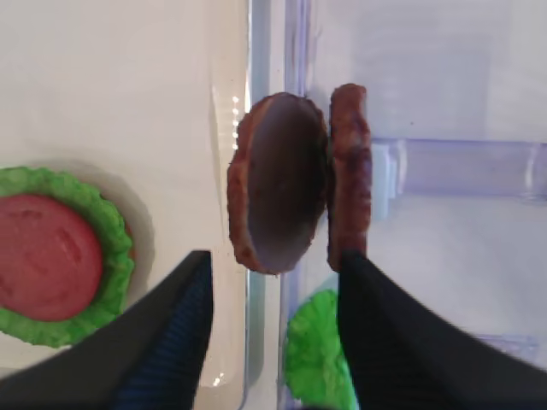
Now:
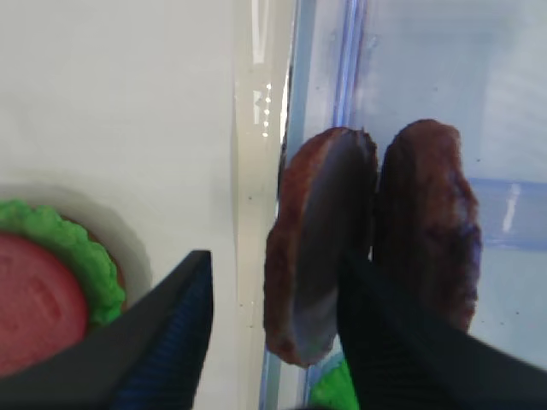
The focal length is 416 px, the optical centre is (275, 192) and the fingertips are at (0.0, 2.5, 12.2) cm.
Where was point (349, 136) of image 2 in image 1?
[291, 99]
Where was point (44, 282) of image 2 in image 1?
[67, 232]
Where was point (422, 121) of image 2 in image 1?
[344, 85]
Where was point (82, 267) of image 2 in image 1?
[97, 221]
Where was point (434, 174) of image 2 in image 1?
[342, 117]
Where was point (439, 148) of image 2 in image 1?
[348, 99]
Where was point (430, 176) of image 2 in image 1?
[339, 118]
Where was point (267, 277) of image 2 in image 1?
[229, 199]
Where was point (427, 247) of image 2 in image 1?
[336, 165]
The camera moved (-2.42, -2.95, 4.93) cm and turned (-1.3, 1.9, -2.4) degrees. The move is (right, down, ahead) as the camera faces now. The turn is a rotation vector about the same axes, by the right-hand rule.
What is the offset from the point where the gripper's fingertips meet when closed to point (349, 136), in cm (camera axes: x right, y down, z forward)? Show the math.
Same point in image 1: (291, 99)
Lens distortion: small
Corrected for the turn = (291, 99) rotated by (1.3, -1.9, 2.4) degrees = (281, 90)
Shift in x = 281 − 349 = -68 px
Pixels from centre = 281 − 275 = 6 px
Depth = (focal length × move right − pixels from centre × move ahead) ÷ shift = (416 × (-2.42) − 6 × 4.93) ÷ (-68) = (-1006.72 − 29.58) ÷ (-68) = -1036.3 ÷ (-68) = 15.2 cm
Right of the camera = (x − centre x) × depth ÷ focal length = (349 − 275) × 15.2 ÷ 416 = 2.7 cm
Down from the camera = (y − centre y) × depth ÷ focal length = (136 − 192) × 15.2 ÷ 416 = -2.0 cm
From the fingertips = (right, down, depth) − fingertips = (2.7, -2.0, 15.2) − (0.0, 2.5, 12.2) = (2.7, -4.5, 3.0) cm
Is that point where the fingertips would close? no
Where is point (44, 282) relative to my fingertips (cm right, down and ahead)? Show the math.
Same point in image 1: (67, 232)
Lens distortion: small
Corrected for the turn = (67, 232) rotated by (1.3, -1.9, 2.4) degrees = (49, 214)
Shift in y = 214 − 282 = -68 px
Pixels from centre = 214 − 192 = 22 px
Depth = (focal length × move down − pixels from centre × move ahead) ÷ shift = (416 × (-2.95) − 22 × 4.93) ÷ (-68) = (-1227.2 − 108.46) ÷ (-68) = -1335.66 ÷ (-68) = 19.6 cm
Right of the camera = (x − centre x) × depth ÷ focal length = (44 − 275) × 19.6 ÷ 416 = -10.9 cm
Down from the camera = (y − centre y) × depth ÷ focal length = (282 − 192) × 19.6 ÷ 416 = 4.2 cm
From the fingertips = (right, down, depth) − fingertips = (-10.9, 4.2, 19.6) − (0.0, 2.5, 12.2) = (-10.9, 1.7, 7.4) cm
Is that point where the fingertips would close? no
